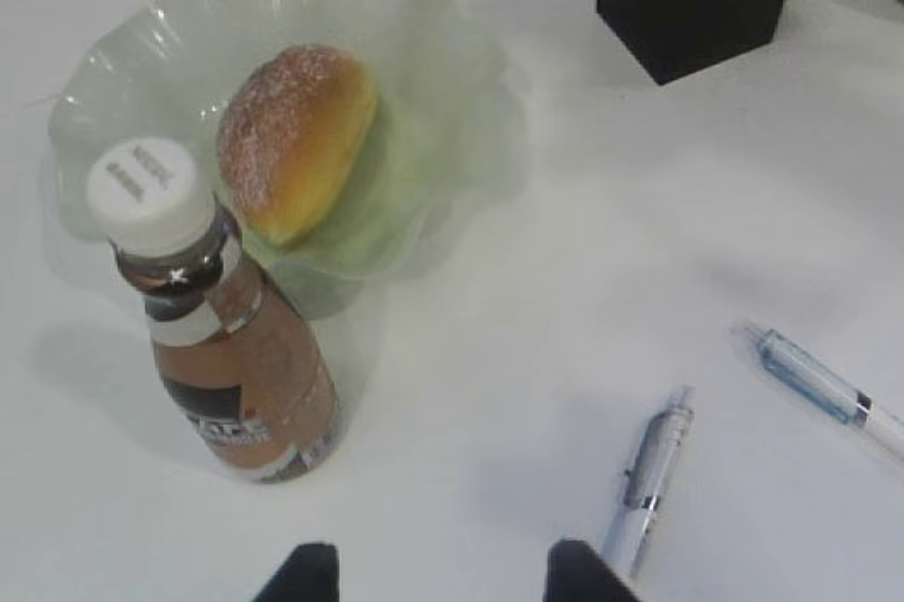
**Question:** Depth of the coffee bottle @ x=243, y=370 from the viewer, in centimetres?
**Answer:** 28.5 centimetres

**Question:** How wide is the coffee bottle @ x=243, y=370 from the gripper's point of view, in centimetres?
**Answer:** 4.6 centimetres

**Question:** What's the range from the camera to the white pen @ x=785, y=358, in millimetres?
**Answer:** 361 millimetres

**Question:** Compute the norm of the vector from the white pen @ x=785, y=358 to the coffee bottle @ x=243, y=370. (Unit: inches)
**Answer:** 9.0 inches

